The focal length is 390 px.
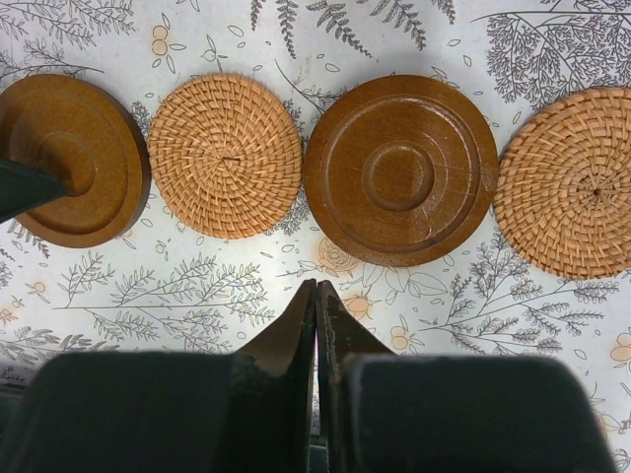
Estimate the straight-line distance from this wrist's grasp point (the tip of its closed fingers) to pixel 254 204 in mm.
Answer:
106

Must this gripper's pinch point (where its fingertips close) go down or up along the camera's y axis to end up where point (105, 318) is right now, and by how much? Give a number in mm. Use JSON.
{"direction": "down", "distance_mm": 39}

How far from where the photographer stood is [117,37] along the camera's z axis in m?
0.229

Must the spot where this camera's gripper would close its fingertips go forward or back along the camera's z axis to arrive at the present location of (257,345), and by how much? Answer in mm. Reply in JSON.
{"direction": "back", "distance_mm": 65}

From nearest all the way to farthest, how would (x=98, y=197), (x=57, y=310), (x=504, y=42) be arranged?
(x=504, y=42) → (x=98, y=197) → (x=57, y=310)

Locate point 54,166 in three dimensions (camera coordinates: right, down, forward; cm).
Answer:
(-17.3, -4.9, 24.9)

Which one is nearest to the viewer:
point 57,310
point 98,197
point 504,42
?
point 504,42

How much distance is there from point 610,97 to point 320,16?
0.161 metres

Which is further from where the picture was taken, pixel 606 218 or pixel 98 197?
pixel 98 197

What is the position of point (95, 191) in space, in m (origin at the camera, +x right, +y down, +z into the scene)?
(-0.145, -0.032, 0.247)

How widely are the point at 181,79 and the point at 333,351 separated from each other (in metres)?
0.211

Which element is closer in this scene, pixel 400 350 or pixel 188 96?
pixel 188 96

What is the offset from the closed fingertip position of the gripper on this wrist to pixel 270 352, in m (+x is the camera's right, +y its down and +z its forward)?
(-0.009, 0.004, -0.070)

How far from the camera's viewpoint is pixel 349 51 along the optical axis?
8.49 inches

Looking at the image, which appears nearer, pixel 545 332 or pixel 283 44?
pixel 283 44

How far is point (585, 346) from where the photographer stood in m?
0.244

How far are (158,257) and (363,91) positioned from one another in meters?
0.173

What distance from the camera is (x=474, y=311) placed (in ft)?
0.809

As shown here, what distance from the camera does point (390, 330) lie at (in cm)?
25.7

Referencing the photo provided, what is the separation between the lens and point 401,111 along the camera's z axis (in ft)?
0.696

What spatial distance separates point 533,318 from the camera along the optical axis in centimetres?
24.3

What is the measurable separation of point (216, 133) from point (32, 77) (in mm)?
117

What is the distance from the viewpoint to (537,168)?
21.5cm

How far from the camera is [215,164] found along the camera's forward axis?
0.773ft

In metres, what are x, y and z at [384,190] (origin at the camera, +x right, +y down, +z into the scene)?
(0.038, -0.030, 0.227)

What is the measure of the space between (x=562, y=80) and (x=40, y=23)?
1.001 ft

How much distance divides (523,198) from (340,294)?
0.406 feet
